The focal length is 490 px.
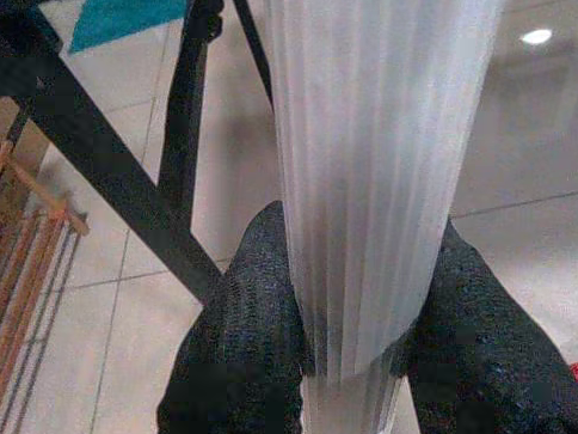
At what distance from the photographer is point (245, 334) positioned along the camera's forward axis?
0.062 meters

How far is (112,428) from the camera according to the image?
0.816 m

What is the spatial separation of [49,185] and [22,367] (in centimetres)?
44.8

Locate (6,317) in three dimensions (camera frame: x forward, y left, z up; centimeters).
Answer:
(96.6, 55.0, -19.5)

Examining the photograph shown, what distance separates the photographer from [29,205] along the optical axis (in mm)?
1124

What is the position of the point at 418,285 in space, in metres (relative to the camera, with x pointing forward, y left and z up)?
(0.065, -0.017, -0.009)

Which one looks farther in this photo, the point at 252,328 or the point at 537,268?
the point at 537,268

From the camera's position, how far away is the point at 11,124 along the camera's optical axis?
1175mm

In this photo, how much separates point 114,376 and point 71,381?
0.278 ft

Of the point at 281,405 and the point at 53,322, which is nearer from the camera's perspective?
the point at 281,405

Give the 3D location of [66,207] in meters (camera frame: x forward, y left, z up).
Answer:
(1.011, 0.459, 0.020)

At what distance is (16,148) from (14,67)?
41.23 inches

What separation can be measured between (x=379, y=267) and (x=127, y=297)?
37.57 inches

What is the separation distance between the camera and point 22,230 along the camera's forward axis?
1.080 meters

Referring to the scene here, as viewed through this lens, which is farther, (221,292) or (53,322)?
(53,322)

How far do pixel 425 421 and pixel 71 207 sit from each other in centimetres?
117.5

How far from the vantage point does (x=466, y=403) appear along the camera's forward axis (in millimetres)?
60

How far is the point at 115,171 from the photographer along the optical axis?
0.337 meters

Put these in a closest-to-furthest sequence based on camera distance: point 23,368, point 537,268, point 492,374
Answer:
point 492,374 → point 537,268 → point 23,368

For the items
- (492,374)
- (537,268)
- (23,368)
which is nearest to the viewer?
(492,374)

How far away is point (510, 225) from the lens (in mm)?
810

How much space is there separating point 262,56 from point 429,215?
90.0cm

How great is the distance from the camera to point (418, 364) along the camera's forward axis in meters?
0.075
